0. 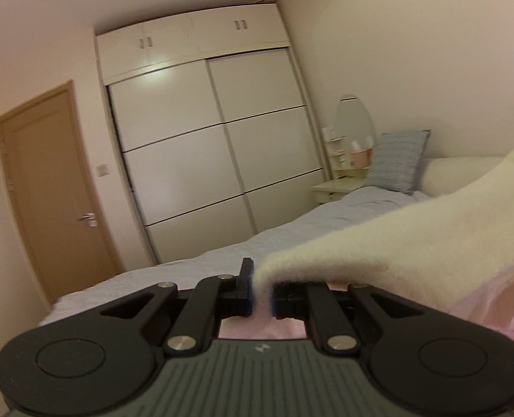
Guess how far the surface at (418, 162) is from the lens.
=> about 4.0 feet
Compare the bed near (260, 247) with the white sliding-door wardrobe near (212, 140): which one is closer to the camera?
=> the bed
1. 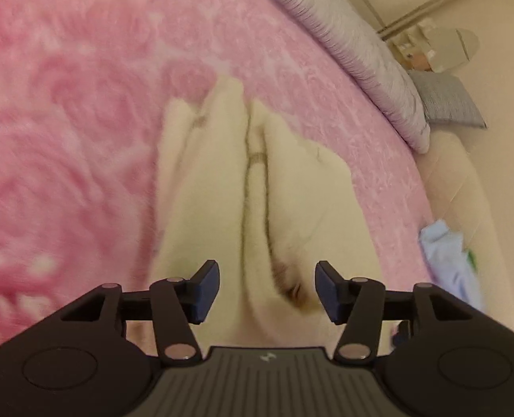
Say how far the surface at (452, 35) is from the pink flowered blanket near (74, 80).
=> about 7.3 feet
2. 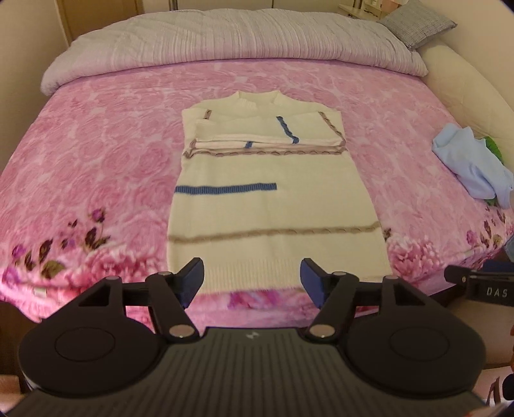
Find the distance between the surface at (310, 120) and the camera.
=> about 2.1 feet
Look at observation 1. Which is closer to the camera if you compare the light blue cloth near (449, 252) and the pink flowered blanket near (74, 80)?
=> the pink flowered blanket
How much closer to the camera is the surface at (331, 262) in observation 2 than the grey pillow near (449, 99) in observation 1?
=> 2.4 feet
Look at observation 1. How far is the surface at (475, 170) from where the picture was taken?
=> about 3.8 feet
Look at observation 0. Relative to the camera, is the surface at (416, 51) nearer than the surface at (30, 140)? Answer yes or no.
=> yes
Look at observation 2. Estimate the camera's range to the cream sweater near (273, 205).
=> about 1.6 feet
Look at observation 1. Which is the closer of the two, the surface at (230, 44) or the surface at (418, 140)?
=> the surface at (230, 44)
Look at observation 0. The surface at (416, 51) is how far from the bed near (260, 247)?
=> about 4.4 feet
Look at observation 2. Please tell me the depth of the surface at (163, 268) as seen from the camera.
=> about 1.4 feet
